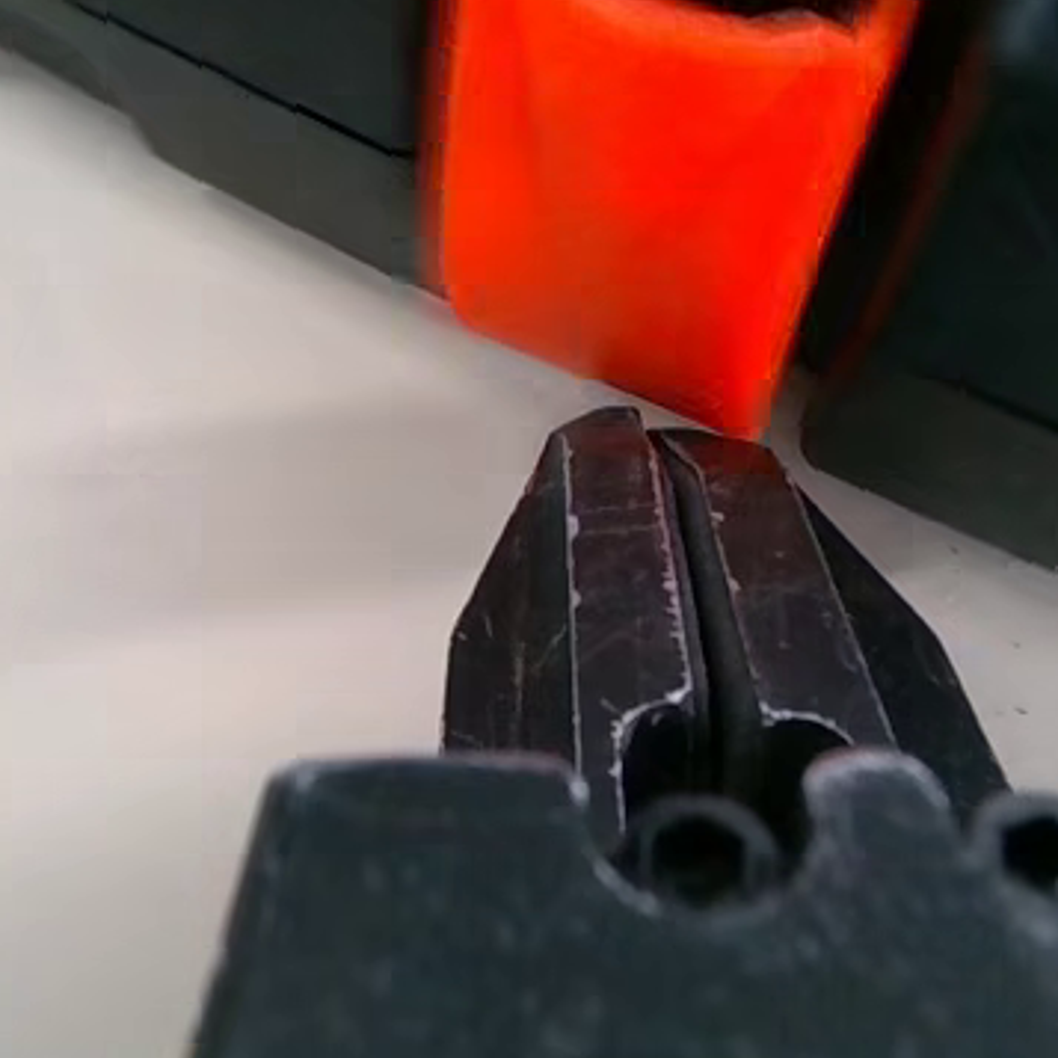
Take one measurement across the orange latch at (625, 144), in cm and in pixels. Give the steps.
True size: about 2.9 cm
Edges: (435, 81), (837, 215)
Size in the image = sqrt((837 - 435)^2 + (215 - 81)^2) = 424 px
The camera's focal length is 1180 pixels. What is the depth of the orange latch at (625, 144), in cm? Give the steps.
Depth = focal length * true size / size in the image = 1180 * 2.9 / 424 = 8.1 cm
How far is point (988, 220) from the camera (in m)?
0.070
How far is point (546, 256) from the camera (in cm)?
8.7
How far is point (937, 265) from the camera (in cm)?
7.5
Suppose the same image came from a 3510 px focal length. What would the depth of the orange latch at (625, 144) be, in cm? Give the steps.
Depth = focal length * true size / size in the image = 3510 * 2.9 / 424 = 24.0 cm
